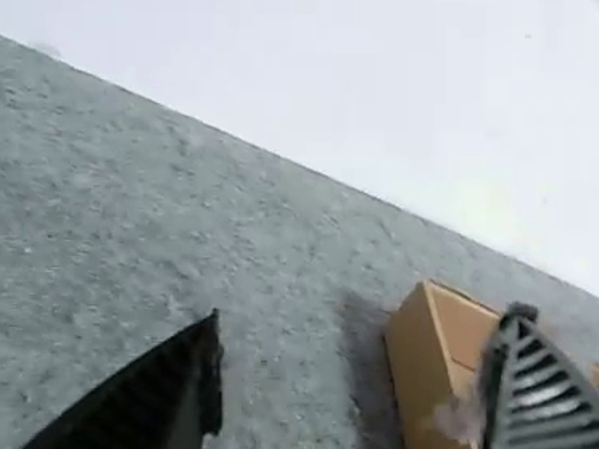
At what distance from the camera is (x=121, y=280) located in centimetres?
31.7

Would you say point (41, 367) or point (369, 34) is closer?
point (41, 367)

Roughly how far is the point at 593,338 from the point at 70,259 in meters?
0.431

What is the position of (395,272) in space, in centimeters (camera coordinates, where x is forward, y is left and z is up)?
(47.4, -6.2, -3.1)

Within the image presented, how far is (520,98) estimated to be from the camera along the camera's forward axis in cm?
52.1

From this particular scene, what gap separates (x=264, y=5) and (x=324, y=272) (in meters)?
0.165

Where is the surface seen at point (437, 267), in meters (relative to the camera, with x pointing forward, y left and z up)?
(0.518, -0.097, -0.031)

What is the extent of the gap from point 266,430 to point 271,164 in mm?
227

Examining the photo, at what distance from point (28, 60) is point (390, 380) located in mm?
272

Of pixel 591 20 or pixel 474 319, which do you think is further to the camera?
pixel 591 20

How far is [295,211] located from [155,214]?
0.376 ft

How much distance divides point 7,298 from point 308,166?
0.930 ft

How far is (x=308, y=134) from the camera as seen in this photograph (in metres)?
0.503

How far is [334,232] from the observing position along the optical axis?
0.469m

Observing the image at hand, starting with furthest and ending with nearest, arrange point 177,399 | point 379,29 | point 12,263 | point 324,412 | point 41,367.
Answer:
point 379,29
point 324,412
point 12,263
point 41,367
point 177,399

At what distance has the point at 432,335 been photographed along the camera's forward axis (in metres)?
0.362

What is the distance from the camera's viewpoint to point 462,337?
41.6 cm

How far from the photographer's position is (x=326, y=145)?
0.512 m

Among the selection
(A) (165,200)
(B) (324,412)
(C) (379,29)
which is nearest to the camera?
(B) (324,412)

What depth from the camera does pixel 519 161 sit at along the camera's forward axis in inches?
21.91

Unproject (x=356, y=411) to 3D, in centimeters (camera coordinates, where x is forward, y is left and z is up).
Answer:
(34.5, -2.7, -8.8)

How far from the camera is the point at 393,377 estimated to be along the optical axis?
379 millimetres
